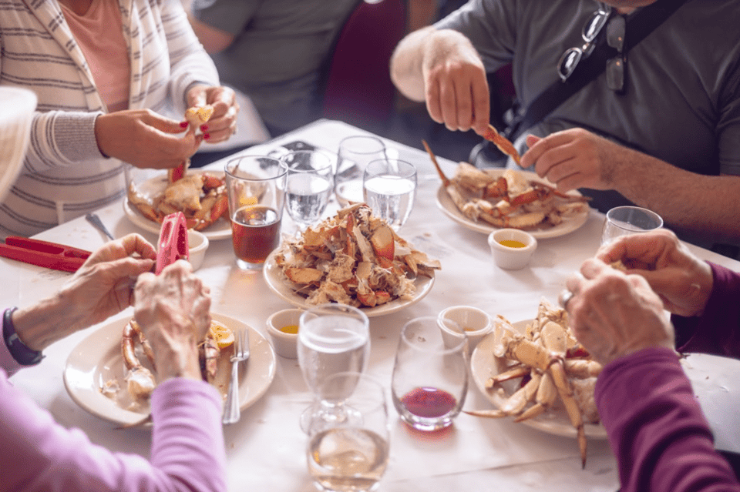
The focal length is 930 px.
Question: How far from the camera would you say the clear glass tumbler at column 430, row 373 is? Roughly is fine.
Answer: roughly 102 cm

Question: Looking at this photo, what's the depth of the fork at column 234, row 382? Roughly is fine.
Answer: roughly 106 cm

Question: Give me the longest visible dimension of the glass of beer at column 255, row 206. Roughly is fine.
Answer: roughly 17 cm

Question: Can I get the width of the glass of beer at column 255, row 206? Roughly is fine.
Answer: roughly 8 cm

